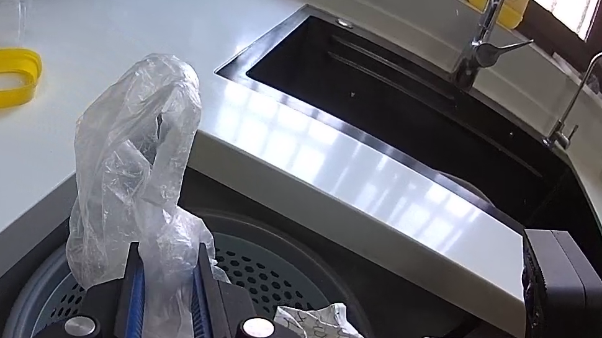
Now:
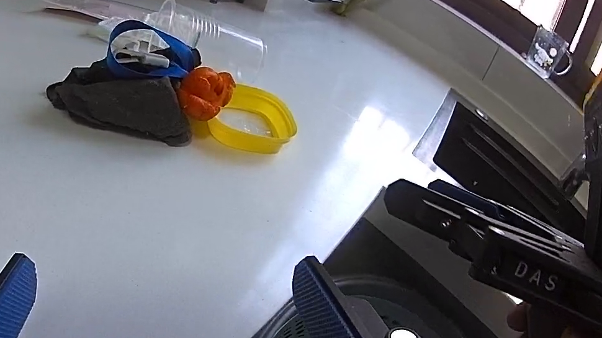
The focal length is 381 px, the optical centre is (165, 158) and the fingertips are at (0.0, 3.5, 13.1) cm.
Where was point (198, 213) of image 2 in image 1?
out of view
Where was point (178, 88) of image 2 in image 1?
out of view
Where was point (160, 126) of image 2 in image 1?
out of view
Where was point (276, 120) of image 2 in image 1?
[34, 72]
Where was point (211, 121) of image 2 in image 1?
out of view
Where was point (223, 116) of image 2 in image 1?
out of view
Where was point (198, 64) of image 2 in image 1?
out of view
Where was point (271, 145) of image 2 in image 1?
[13, 96]
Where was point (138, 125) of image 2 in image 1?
out of view
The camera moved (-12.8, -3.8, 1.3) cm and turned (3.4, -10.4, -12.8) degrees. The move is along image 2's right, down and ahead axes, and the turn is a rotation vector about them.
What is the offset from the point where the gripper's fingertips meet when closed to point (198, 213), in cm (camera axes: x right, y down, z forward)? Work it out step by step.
Match in image 1: out of view, so can't triangulate
Depth ≈ 21.7 cm
Right of the camera = (x - centre x) · depth / focal length = (198 - 165) · 21.7 / 381 = 1.9 cm
Down from the camera = (y - centre y) · depth / focal length = (213 - 158) · 21.7 / 381 = 3.1 cm
Offset = (right, down, depth) - fingertips = (1.9, 3.1, 21.7) - (0.0, 3.5, 13.1) = (1.9, -0.4, 8.6) cm
If I closed now, would that point be between the fingertips? no
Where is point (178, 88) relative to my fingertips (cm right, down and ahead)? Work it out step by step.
Match in image 1: out of view, so can't triangulate
Depth ≈ 24.4 cm
Right of the camera = (x - centre x) · depth / focal length = (178 - 165) · 24.4 / 381 = 0.8 cm
Down from the camera = (y - centre y) · depth / focal length = (88 - 158) · 24.4 / 381 = -4.5 cm
Offset = (right, down, depth) - fingertips = (0.8, -4.5, 24.4) - (0.0, 3.5, 13.1) = (0.8, -8.0, 11.3) cm
If I closed now, would that point be between the fingertips? no
